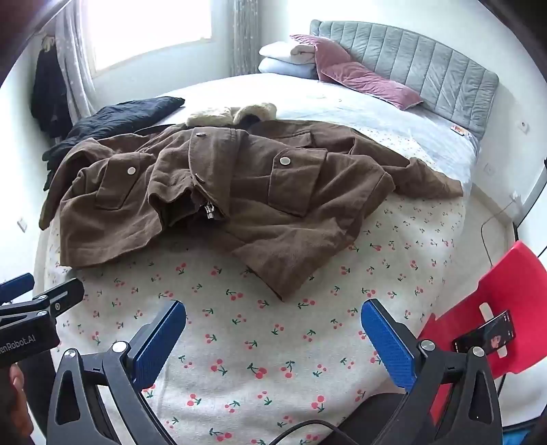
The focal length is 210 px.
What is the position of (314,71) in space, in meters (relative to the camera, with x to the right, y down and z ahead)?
(0.304, -1.278, 1.205)

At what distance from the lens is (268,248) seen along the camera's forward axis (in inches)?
8.62

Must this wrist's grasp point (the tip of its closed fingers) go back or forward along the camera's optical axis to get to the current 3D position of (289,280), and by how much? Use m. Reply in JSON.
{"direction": "forward", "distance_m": 0.076}

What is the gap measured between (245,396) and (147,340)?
0.441ft

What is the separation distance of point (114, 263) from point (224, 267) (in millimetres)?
163

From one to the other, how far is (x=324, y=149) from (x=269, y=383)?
33.5cm

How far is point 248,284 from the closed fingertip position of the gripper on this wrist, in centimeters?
10.5

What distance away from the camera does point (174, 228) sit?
27.1cm

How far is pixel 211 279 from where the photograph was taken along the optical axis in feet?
0.75

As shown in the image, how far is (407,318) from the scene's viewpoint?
212 mm

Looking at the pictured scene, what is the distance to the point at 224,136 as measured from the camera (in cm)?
29.3

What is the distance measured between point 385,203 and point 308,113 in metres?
0.51

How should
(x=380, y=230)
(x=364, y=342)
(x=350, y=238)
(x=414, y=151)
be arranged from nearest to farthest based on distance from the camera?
(x=364, y=342), (x=350, y=238), (x=380, y=230), (x=414, y=151)

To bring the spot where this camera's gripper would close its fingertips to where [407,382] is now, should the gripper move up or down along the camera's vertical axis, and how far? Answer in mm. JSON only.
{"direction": "down", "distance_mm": 19}

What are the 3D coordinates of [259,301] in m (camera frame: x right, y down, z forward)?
(-0.015, 0.066, 0.218)

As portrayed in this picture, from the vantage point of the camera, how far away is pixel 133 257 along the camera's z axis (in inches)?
9.38

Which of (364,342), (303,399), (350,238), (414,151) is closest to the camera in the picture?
(303,399)

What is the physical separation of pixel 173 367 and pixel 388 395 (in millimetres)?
220

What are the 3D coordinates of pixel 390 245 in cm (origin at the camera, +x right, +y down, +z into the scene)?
(17.8, 1.0, 28.7)

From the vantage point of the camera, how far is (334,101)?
0.82 meters

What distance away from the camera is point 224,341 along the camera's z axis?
0.19 metres

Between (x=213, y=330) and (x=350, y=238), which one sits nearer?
(x=213, y=330)

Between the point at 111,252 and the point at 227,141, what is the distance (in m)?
0.23

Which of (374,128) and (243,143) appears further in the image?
(374,128)

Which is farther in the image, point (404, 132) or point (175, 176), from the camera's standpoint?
point (404, 132)

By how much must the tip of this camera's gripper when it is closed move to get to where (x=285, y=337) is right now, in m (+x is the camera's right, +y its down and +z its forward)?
(0.010, 0.063, 0.067)

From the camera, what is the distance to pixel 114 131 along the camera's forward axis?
476 millimetres
